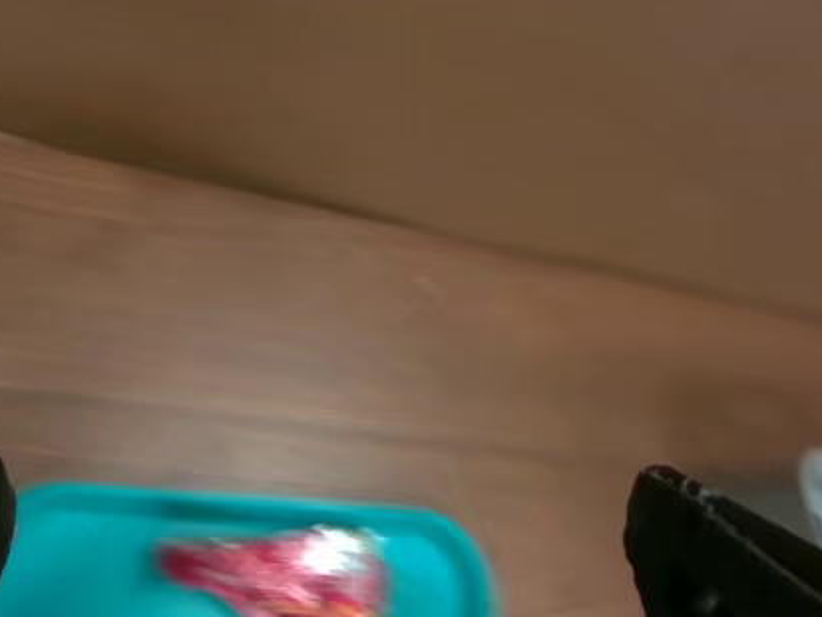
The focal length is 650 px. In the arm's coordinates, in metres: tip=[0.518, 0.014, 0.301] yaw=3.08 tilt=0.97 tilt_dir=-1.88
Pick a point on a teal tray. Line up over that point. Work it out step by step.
Teal tray: pixel (92, 528)
Spot straight below the gripper: (130, 563)
Offset right in the image ≈ -0.023 m
Offset up in the image ≈ 0.017 m
Image right, in the arm's axes = (cos(yaw), sin(yaw)) = (cos(3.08), sin(3.08)) = (-0.998, 0.062)
Image up, in the arm's axes = (-sin(yaw), cos(yaw)) = (-0.062, -0.998)
Move = offset right · image right + offset up · image up = -0.023 · (-0.998, 0.062) + 0.017 · (-0.062, -0.998) = (0.022, -0.018) m
Target = tip + move = (0.518, 0.014) + (0.022, -0.018) = (0.540, -0.004) m
Length of the move = √(0.022² + (-0.018)²) = 0.028 m
Lined up to begin with (within 0.02 m)? 0.028 ≥ 0.02, so no
